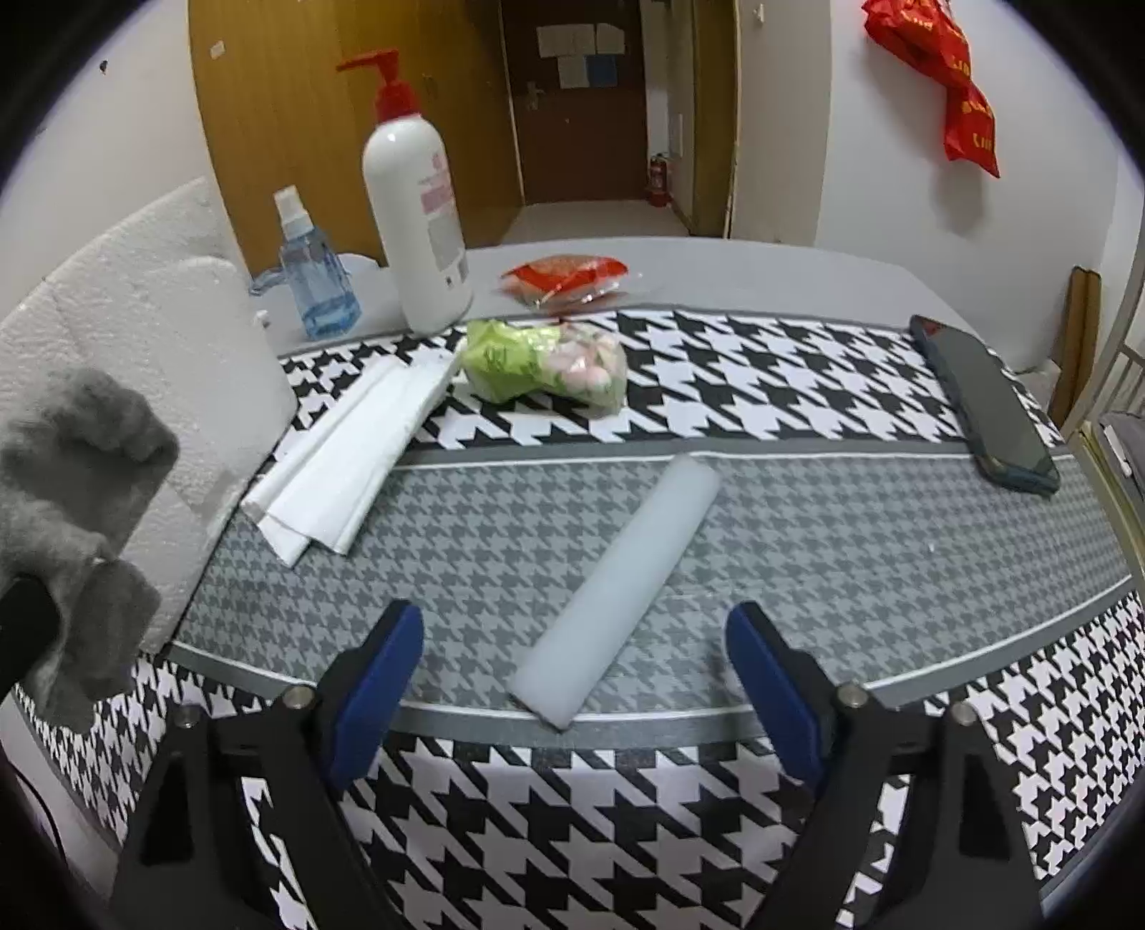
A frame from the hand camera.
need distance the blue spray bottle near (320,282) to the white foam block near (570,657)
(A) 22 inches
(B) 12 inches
(B) 12 inches
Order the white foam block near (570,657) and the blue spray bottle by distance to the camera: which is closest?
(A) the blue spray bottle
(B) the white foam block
(B) the white foam block
